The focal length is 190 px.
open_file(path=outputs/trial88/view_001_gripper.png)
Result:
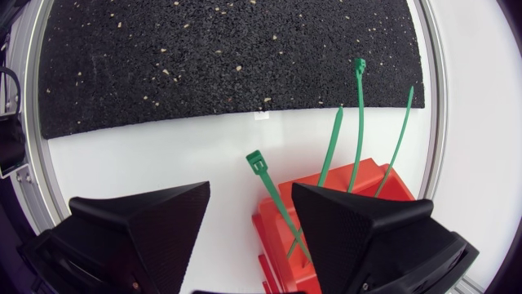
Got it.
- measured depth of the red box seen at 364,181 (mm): 141
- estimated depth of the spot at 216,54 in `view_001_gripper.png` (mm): 148
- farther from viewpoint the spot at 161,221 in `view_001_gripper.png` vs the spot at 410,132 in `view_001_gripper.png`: spot at 410,132 in `view_001_gripper.png`
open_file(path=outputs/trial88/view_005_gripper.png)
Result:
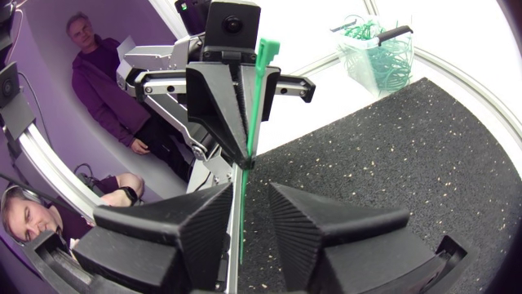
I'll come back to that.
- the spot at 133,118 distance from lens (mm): 1020
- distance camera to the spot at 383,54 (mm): 312
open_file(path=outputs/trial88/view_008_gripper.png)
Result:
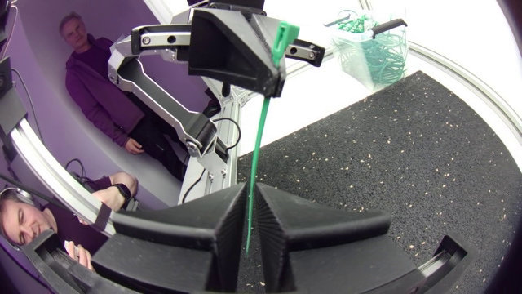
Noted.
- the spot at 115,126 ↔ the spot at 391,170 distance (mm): 1344
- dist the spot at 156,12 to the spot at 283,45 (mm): 738
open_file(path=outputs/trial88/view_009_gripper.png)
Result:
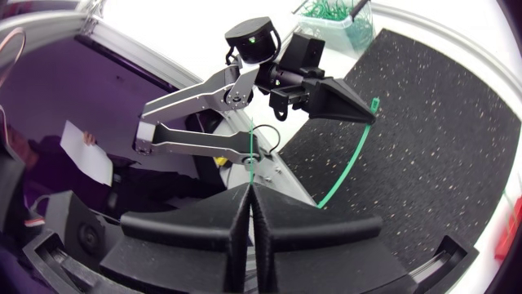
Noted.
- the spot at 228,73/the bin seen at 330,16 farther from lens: bin seen at 330,16
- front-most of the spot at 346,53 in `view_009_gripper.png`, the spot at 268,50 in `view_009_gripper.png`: spot at 268,50 in `view_009_gripper.png`
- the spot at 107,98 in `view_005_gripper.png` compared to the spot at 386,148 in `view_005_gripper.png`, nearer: spot at 386,148 in `view_005_gripper.png`
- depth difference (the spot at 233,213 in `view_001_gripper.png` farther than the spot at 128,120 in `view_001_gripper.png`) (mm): 53
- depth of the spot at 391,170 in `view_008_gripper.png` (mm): 246
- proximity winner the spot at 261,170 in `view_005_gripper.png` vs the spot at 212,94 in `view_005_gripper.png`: spot at 212,94 in `view_005_gripper.png`
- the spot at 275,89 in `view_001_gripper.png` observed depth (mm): 166
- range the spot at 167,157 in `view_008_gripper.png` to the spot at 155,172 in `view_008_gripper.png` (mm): 239
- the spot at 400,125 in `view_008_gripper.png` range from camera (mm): 287
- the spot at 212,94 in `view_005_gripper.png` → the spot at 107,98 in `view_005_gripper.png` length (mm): 1245
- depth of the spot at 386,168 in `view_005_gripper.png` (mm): 266
